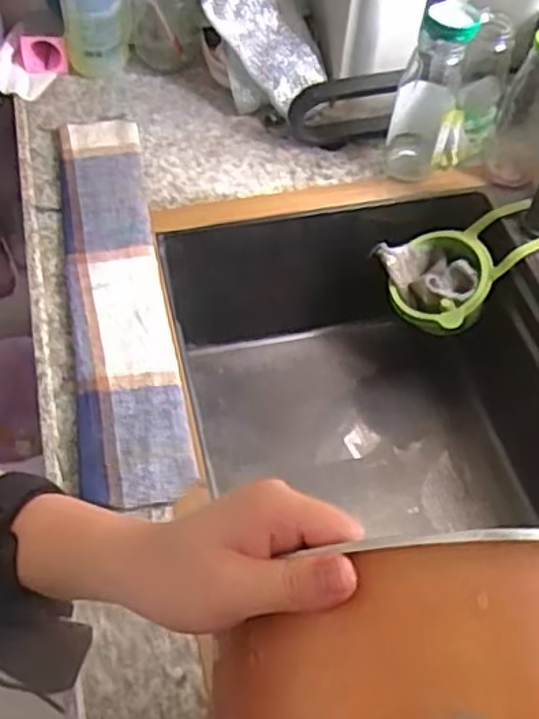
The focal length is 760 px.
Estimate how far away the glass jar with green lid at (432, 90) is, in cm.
77.7
